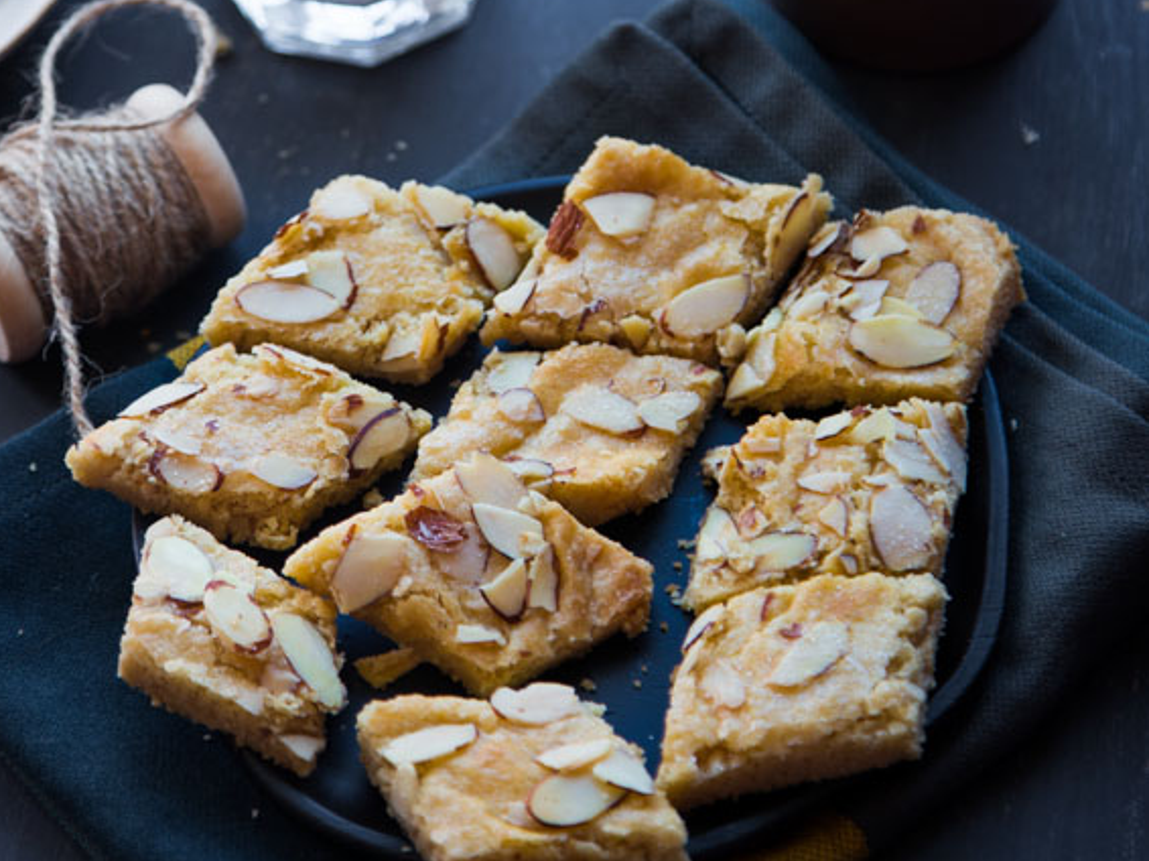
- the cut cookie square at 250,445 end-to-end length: 7.2 cm
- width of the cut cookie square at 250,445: 4.1 cm
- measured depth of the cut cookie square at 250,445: 60.7 cm
